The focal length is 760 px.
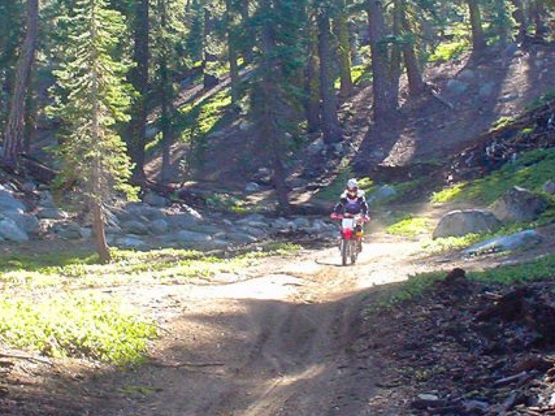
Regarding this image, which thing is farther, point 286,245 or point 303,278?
point 286,245

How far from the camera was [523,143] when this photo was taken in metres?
30.2

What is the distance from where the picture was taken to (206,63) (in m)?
58.9

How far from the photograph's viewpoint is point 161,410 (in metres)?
7.08

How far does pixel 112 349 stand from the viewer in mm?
8119

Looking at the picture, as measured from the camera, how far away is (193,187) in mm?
34443

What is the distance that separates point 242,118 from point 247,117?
21.6 feet

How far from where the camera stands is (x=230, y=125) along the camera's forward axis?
4486 centimetres

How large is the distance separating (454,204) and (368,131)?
464 inches

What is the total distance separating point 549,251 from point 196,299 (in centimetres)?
624

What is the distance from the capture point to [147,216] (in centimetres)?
2612

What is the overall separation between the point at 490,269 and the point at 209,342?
15.1ft

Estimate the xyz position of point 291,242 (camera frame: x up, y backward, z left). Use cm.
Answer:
(-99, -2355, -40)

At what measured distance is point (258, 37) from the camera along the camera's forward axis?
3260cm

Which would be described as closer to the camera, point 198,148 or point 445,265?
point 445,265

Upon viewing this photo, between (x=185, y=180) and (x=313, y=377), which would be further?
(x=185, y=180)

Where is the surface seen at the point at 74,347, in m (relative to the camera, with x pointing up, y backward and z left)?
(-1.40, -7.78, 2.08)

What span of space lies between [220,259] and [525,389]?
42.9 ft

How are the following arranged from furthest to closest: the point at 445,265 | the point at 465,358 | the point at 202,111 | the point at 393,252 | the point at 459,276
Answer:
the point at 202,111
the point at 393,252
the point at 445,265
the point at 459,276
the point at 465,358

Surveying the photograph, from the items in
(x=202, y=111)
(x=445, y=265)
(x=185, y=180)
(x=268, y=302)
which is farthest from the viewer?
(x=202, y=111)

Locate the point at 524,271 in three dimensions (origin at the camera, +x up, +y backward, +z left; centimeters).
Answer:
(-84, -1100, -342)

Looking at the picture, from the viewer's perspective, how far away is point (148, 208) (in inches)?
1057

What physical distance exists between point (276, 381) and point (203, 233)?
17.1 m
